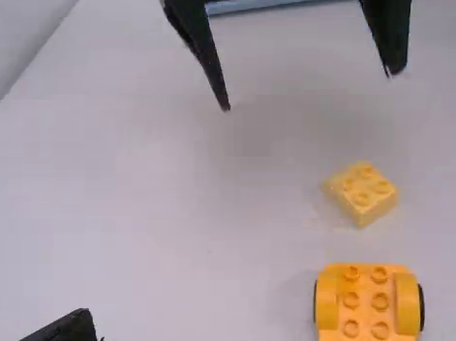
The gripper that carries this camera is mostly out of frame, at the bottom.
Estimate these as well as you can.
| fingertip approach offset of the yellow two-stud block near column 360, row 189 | 17 cm |
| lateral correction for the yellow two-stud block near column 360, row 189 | right |
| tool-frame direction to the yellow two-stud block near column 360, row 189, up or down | down |
